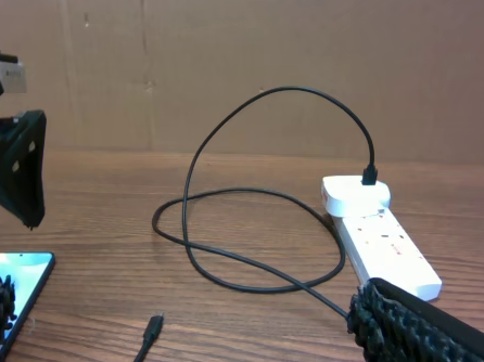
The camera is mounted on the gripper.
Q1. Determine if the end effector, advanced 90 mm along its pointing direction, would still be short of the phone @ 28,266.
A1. Yes

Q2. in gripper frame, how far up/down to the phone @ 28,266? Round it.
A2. Move 7 in down.

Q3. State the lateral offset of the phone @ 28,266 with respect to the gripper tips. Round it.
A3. 7 in left, approximately.

